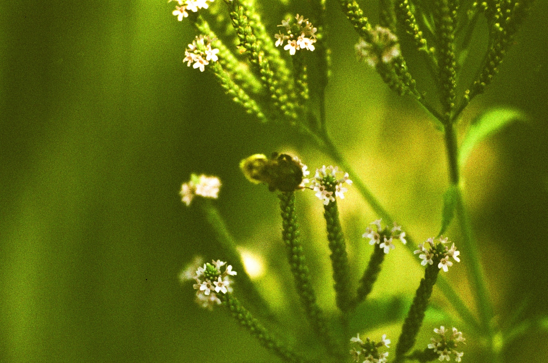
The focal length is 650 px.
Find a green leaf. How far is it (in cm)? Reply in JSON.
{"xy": [486, 129], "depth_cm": 13.2}
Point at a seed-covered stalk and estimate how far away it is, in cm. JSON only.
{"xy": [301, 268], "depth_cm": 11.5}
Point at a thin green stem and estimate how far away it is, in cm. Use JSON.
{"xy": [390, 221], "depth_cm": 13.1}
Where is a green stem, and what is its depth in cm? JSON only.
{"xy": [468, 234], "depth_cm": 13.0}
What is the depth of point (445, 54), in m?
0.11
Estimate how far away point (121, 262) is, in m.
0.17
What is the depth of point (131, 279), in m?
0.17
